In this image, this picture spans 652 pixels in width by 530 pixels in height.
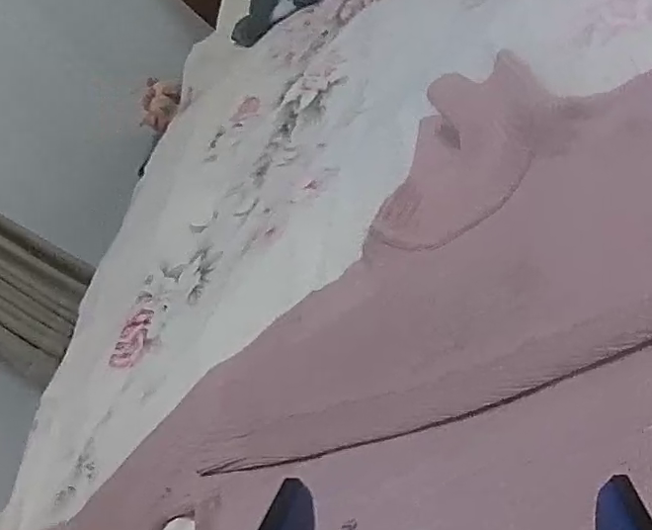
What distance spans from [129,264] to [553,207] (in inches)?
33.84

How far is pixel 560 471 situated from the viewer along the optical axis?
0.682 feet

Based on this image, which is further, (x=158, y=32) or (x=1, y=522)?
(x=158, y=32)

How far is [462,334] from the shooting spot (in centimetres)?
30.9

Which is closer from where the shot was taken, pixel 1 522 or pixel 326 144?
pixel 326 144

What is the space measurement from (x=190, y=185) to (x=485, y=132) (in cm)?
67.3

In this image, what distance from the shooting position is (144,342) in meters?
0.75

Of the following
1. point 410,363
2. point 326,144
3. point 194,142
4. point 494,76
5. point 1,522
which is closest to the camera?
point 410,363

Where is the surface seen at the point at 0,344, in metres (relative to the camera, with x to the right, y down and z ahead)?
(-0.870, 0.179, 1.426)

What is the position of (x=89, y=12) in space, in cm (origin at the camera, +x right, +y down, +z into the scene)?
(-91.6, -93.9, 200.6)

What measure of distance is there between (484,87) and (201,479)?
0.38 meters

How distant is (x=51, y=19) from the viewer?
1.97 metres

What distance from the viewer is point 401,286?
39.3 centimetres

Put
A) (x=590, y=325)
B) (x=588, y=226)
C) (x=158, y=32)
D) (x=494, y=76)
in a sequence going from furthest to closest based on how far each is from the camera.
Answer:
(x=158, y=32), (x=494, y=76), (x=588, y=226), (x=590, y=325)

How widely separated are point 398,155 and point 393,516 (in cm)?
33.0

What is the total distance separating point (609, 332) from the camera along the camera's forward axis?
225 mm

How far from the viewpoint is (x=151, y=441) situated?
0.56 meters

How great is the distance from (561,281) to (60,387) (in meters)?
0.90

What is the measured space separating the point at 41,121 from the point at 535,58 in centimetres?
182.4

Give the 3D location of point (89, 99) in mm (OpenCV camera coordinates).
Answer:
(-855, -590, 1985)

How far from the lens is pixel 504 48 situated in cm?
46.3

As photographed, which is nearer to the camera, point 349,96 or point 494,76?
point 494,76

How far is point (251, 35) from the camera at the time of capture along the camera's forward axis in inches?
51.83
